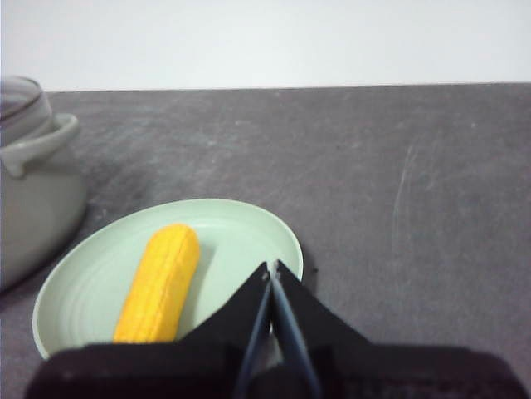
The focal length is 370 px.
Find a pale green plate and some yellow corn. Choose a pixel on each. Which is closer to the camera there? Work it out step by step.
Pale green plate: pixel (241, 229), depth ≈ 35.5 cm
Yellow corn: pixel (160, 283), depth ≈ 26.1 cm
Comparison: 26.1 < 35.5
Answer: yellow corn
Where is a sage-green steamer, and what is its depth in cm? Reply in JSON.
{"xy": [28, 199], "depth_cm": 29.9}
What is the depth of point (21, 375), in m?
0.253
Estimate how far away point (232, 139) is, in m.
0.567
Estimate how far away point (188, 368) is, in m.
0.053
